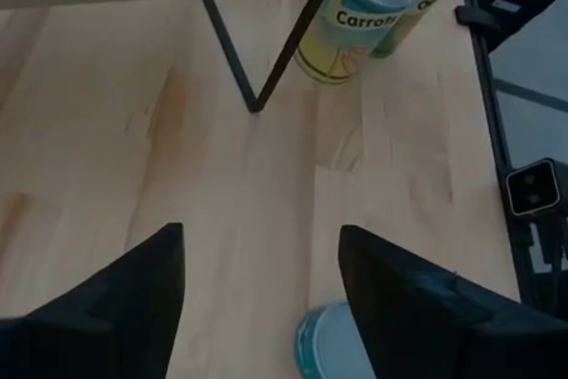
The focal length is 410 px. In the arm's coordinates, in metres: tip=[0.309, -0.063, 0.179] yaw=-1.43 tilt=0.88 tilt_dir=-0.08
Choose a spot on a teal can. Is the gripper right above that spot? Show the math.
Teal can: at (339, 349)
Where the gripper would land: (177, 338)
Gap right in the picture ~ 0.102 m
Gap up in the picture ~ -0.006 m
Picture right, in the arm's axes = (cos(yaw), sin(yaw)) = (cos(-1.43), sin(-1.43)) = (0.140, -0.990)
Picture up, in the arm's axes = (-sin(yaw), cos(yaw)) = (0.990, 0.140)
Move = gap right * picture right + gap up * picture up = 0.102 * (0.140, -0.990) + (-0.006) * (0.990, 0.140) = (0.008, -0.102) m
Target = tip + move = (0.309, -0.063) + (0.008, -0.102) = (0.317, -0.165) m
Length of the move = sqrt(0.008**2 + (-0.102)**2) = 0.102 m
Lined up (within 0.02 m)? 0.102 >= 0.02, so no
